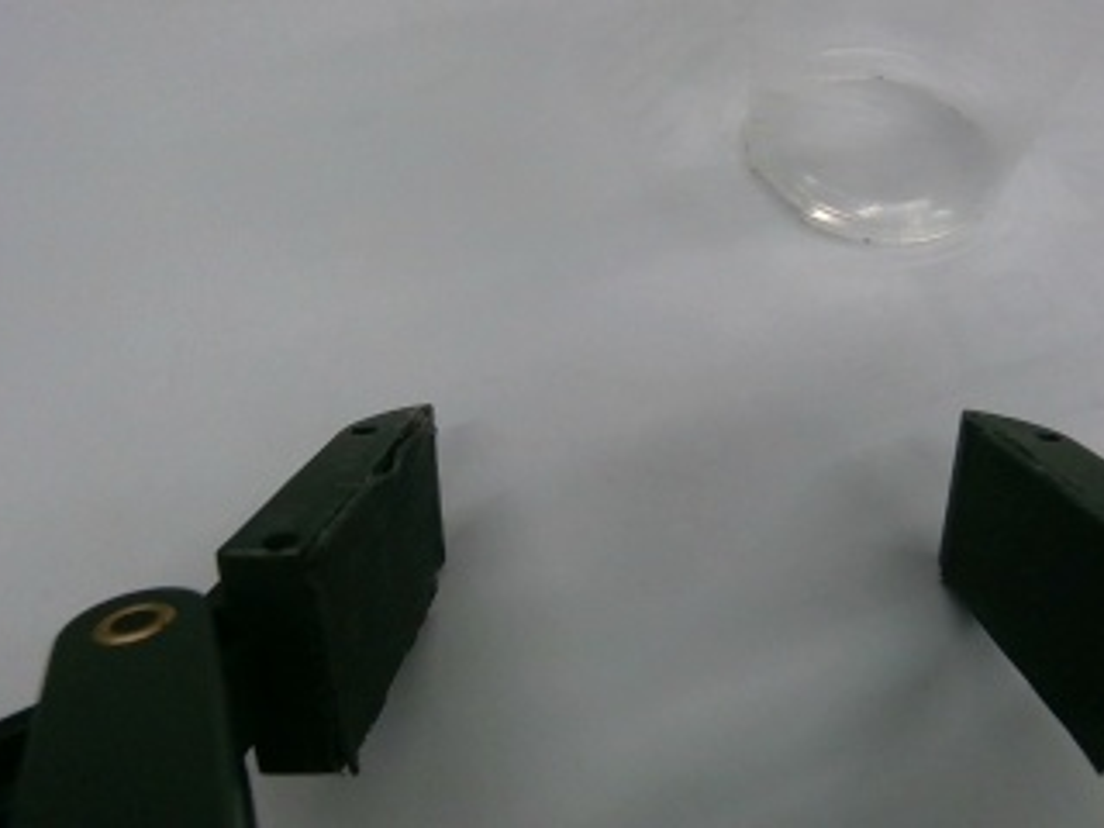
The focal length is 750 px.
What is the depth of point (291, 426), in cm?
11.7
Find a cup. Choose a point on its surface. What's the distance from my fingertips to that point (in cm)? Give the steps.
Where the fingertips would meet: pixel (685, 464), depth ≈ 11.4 cm
Cup: pixel (871, 163), depth ≈ 14.6 cm
Forward = object depth - fingertip depth = 14.6 - 11.4 = 3.2 cm
Right of the fingertips ≈ 3.9 cm
Down from the fingertips ≈ -5.6 cm
Total distance = sqrt(forward^2 + right^2 + down^2) = sqrt(3.2^2 + 3.9^2 + (-5.6)^2) = 7.5 cm
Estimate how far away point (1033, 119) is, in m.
0.152
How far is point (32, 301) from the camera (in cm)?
12.9
